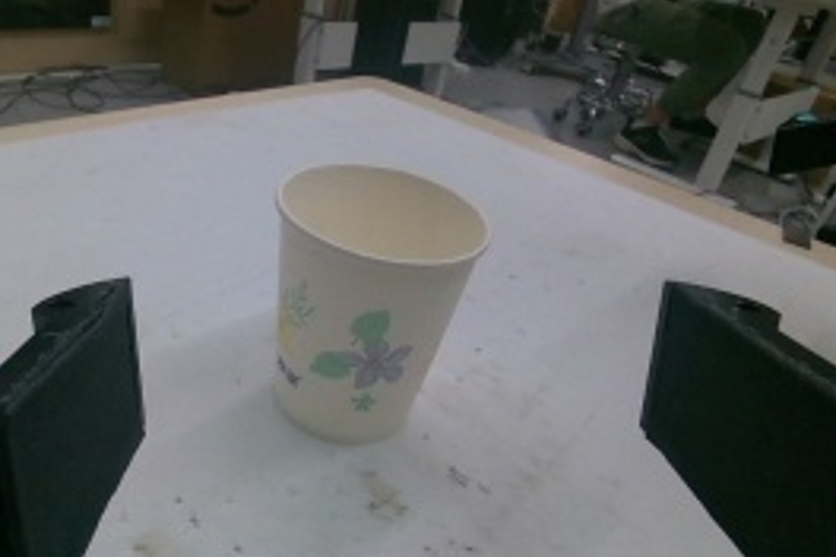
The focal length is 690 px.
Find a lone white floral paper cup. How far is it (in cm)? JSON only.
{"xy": [378, 302], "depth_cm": 20.6}
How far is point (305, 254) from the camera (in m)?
0.208
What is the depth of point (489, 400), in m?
0.281
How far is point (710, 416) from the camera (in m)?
0.086
